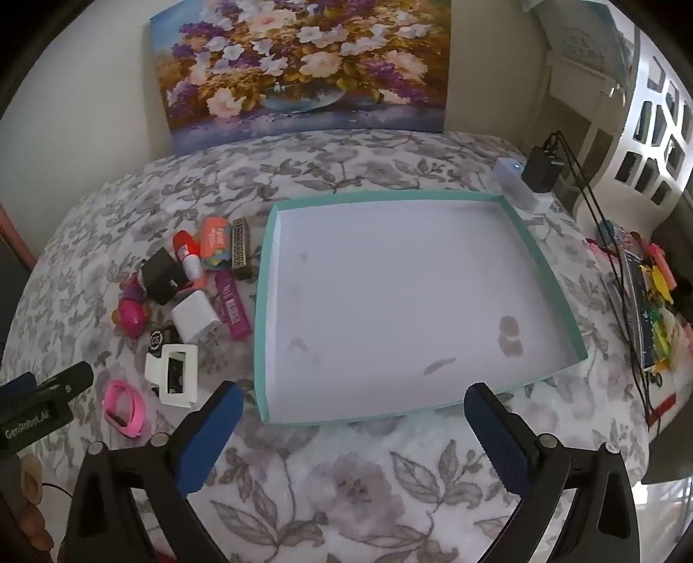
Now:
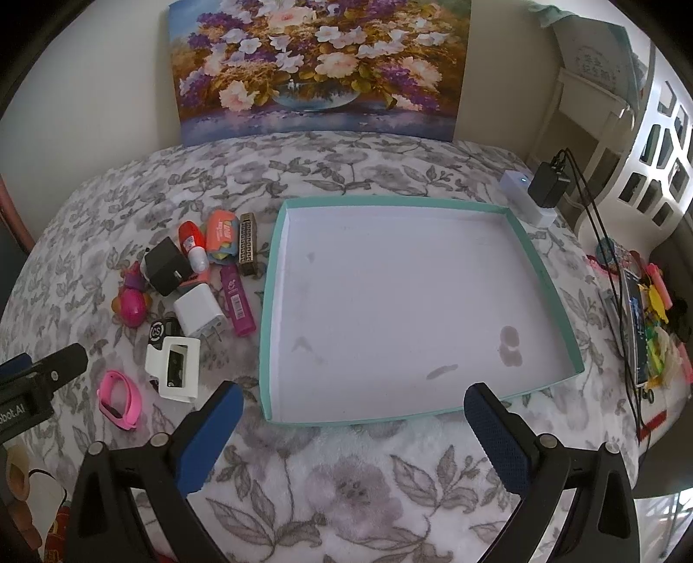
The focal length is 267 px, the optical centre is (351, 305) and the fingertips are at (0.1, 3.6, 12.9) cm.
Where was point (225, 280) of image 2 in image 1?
[221, 286]
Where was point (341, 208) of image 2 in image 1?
[331, 206]
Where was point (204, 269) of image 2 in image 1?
[199, 276]
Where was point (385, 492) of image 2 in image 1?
[386, 489]
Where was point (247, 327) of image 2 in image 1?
[242, 330]
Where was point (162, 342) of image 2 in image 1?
[161, 350]
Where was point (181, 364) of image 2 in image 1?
[181, 370]
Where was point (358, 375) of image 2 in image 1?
[354, 372]
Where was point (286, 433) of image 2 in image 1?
[285, 433]
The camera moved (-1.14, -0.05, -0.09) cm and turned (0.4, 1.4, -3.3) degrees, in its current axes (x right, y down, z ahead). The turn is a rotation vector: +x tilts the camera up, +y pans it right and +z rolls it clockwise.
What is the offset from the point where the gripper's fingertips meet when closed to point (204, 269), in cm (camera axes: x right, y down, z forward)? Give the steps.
Same point in image 1: (199, 276)
Lens distortion: too large to triangulate
Estimated depth: about 23.0 cm
Right of the camera: about -14.3 cm
Down from the camera: about -3.5 cm
From the fingertips = (right, down, depth) - fingertips = (-14.3, -3.5, 23.0) - (0.1, 3.6, 12.9) = (-14.4, -7.1, 10.1) cm
Between the fingers? no
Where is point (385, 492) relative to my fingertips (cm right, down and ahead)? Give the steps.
Same point in image 1: (386, 489)
Lens distortion: too large to triangulate
Estimated depth: about 16.3 cm
Right of the camera: about 2.6 cm
Down from the camera: about 14.1 cm
From the fingertips = (right, down, depth) - fingertips = (2.6, 14.1, 16.3) - (0.1, 3.6, 12.9) = (2.5, 10.5, 3.4) cm
Between the fingers? no
